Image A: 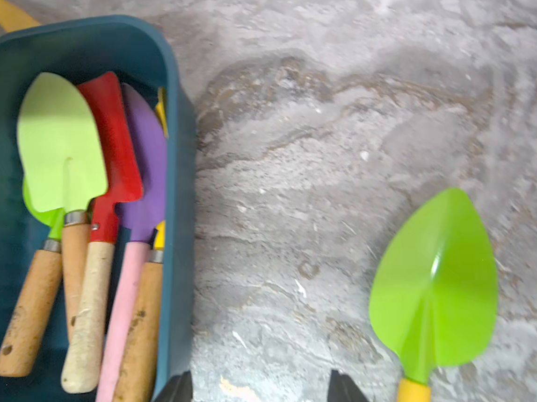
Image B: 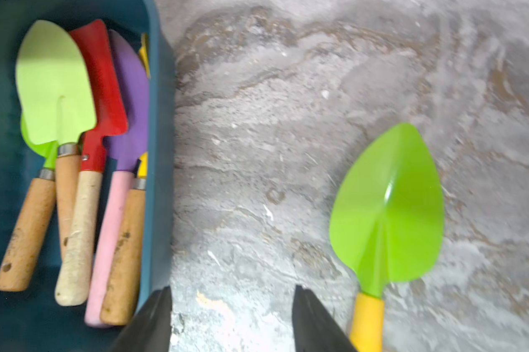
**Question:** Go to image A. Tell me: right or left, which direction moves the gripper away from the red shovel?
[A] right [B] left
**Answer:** A

